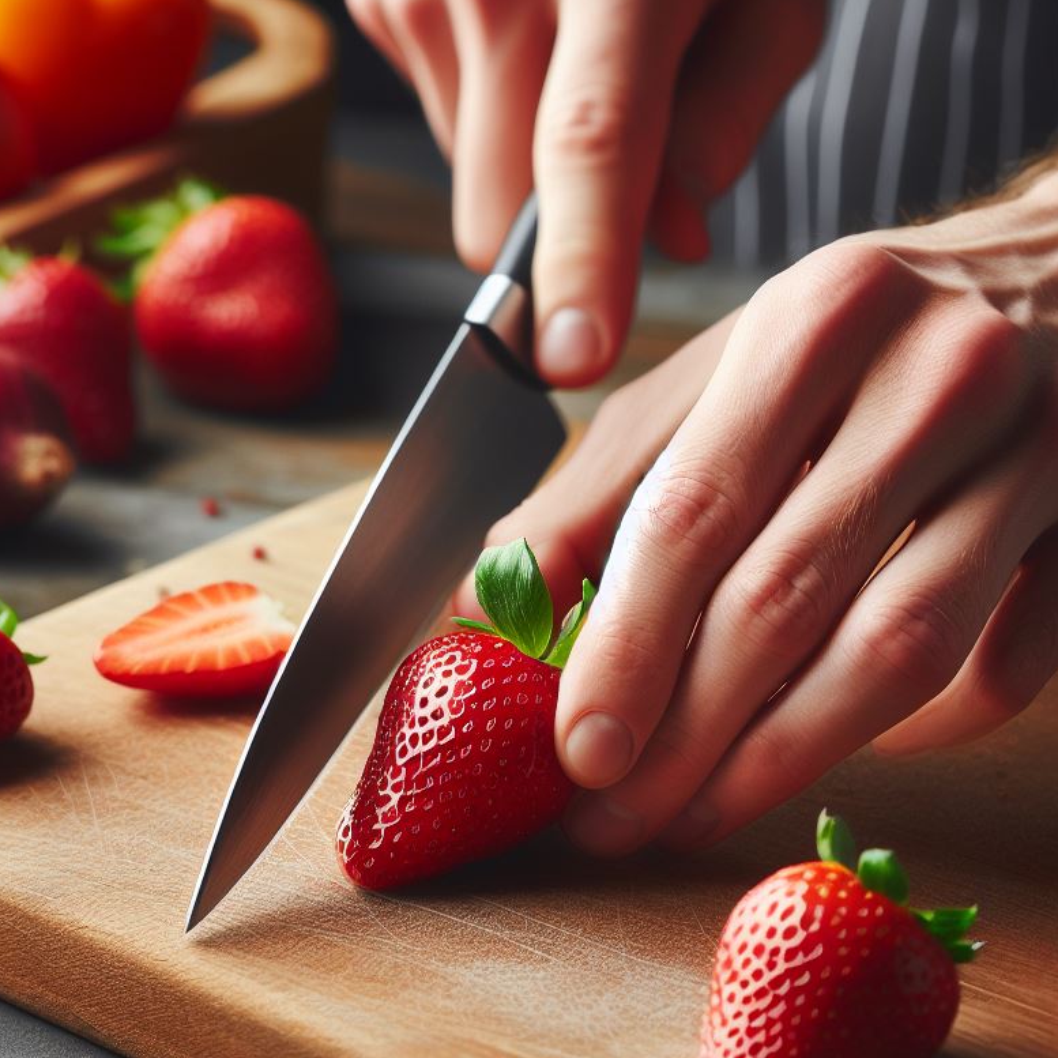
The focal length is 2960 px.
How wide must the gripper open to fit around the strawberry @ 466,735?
Approximately 37 mm.

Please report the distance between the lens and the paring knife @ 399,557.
Approximately 574 mm.

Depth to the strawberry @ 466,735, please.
That's 525 mm.

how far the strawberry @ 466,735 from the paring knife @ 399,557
Around 60 mm.

